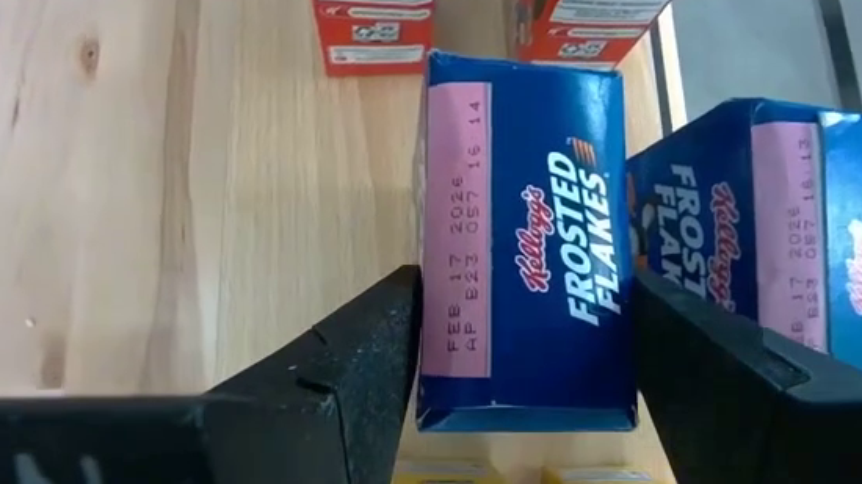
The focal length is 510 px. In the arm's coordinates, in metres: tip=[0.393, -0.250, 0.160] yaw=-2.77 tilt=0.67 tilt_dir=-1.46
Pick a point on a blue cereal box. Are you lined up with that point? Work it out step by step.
Blue cereal box: pixel (767, 223)
Where the gripper would land if it went straight down: (534, 291)
Gap right in the image: about 0.046 m
Gap up in the image: about 0.013 m
Image right, in the arm's axes = (cos(yaw), sin(yaw)) = (cos(-2.77), sin(-2.77)) = (-0.932, -0.363)
Image up, in the arm's axes = (-sin(yaw), cos(yaw)) = (0.363, -0.932)
Move = gap right * image right + gap up * image up = 0.046 * (-0.932, -0.363) + 0.013 * (0.363, -0.932) = (-0.038, -0.029) m
Target = tip + move = (0.393, -0.250) + (-0.038, -0.029) = (0.355, -0.279) m
Distance to move = sqrt((-0.038)^2 + (-0.029)^2) = 0.048 m
Lined up (within 0.02 m)? 0.048 >= 0.02, so no
